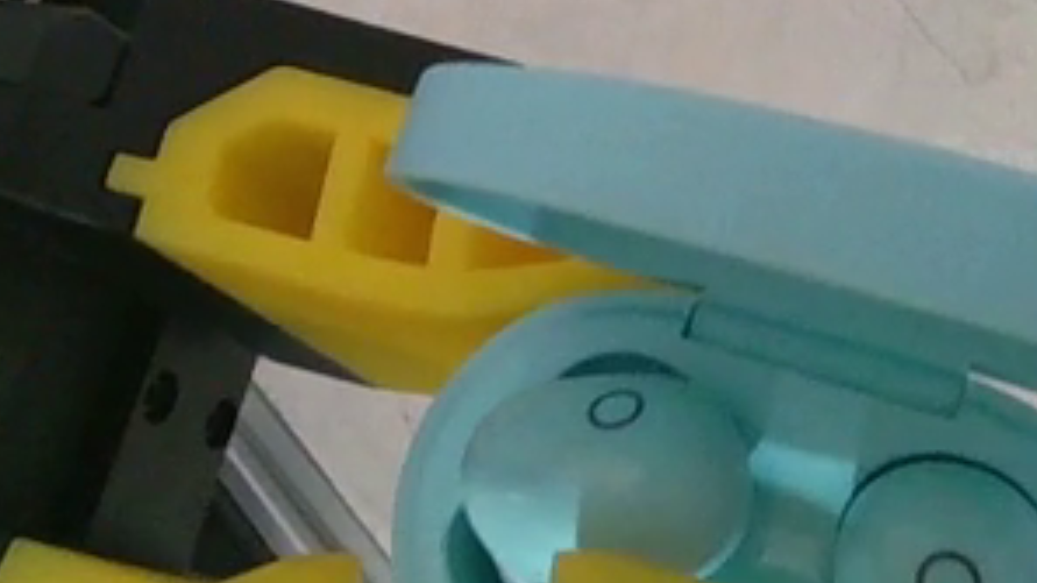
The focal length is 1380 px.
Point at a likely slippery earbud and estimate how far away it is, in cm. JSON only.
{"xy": [630, 466], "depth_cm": 10.0}
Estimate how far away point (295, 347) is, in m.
0.16
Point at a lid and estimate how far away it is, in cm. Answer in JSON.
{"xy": [909, 267], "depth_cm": 7.2}
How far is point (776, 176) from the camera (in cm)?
7.6
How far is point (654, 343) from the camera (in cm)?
10.8
